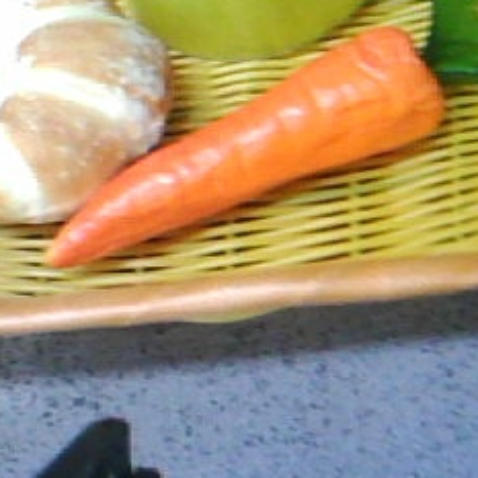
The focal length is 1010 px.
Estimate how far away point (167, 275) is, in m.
0.341
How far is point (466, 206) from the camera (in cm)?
35.0
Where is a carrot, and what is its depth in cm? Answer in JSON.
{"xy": [364, 97], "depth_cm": 33.3}
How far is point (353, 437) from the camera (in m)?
0.323
